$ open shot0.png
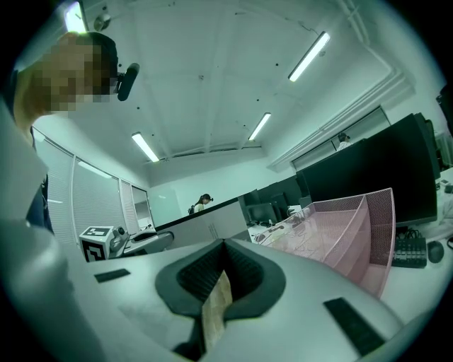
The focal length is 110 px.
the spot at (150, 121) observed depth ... 6.6 feet
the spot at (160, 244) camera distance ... 0.5 feet
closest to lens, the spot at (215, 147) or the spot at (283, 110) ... the spot at (283, 110)
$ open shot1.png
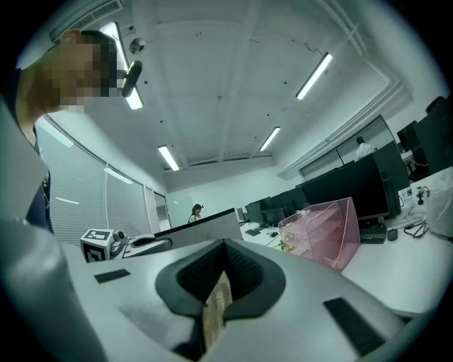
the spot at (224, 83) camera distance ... 5.4 feet
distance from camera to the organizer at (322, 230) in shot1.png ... 1.1 feet
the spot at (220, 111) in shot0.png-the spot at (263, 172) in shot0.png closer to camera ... the spot at (220, 111) in shot0.png
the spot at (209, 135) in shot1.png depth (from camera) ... 10.0 feet
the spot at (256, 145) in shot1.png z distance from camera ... 13.5 feet
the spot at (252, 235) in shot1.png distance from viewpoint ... 4.5 feet
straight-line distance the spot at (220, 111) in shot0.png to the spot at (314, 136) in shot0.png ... 8.6 feet
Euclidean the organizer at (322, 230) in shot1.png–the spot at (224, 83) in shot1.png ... 8.3 feet
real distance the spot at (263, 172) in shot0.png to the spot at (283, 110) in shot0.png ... 7.8 feet
